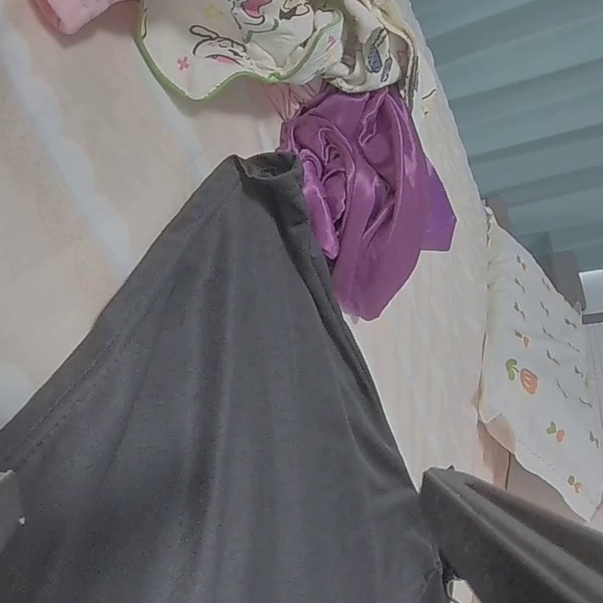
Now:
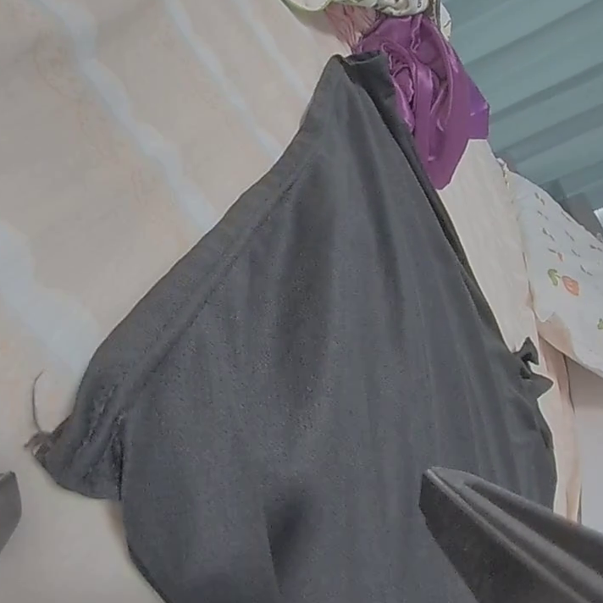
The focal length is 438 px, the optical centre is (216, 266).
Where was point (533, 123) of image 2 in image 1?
[533, 169]
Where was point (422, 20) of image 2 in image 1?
[384, 100]
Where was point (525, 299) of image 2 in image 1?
[471, 396]
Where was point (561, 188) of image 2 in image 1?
[549, 242]
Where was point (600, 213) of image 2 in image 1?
[585, 277]
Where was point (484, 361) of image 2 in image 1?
[362, 541]
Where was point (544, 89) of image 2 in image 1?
[551, 137]
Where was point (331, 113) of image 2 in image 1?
[167, 287]
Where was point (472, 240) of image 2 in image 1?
[410, 354]
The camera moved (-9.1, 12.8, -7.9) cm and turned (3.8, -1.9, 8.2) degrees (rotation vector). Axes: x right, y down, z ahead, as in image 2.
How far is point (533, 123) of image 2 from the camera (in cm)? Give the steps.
In image 1: (533, 169)
Lens distortion: too large to triangulate
Depth ≈ 134.1 cm
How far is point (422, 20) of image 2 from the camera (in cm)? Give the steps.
In image 1: (384, 100)
Lens distortion: too large to triangulate
Depth ≈ 38.0 cm
